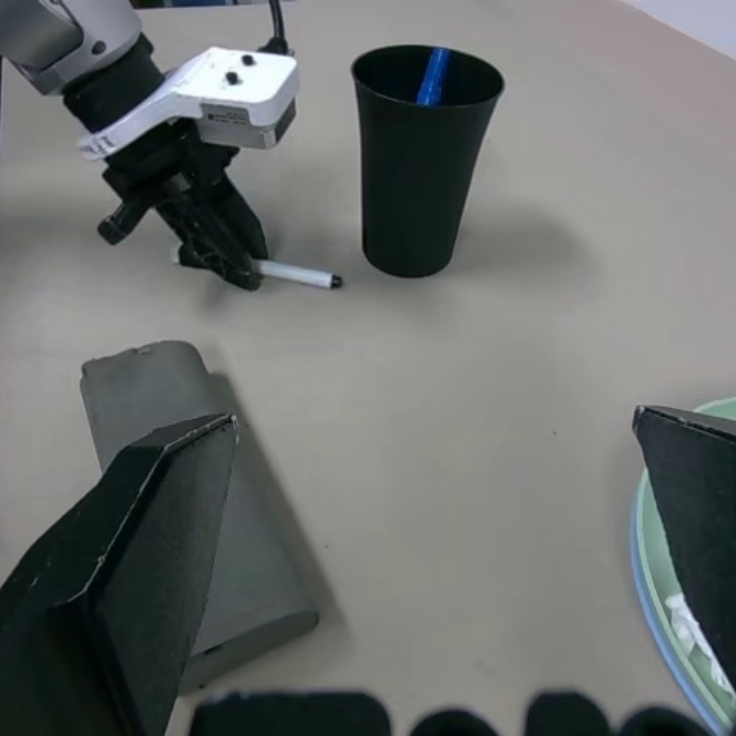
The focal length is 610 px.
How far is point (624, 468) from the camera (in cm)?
27.0
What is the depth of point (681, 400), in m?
0.303
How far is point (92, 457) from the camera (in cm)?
26.3
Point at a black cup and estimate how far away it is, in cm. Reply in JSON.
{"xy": [420, 149], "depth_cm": 29.2}
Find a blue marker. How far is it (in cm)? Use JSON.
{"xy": [430, 92], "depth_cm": 32.7}
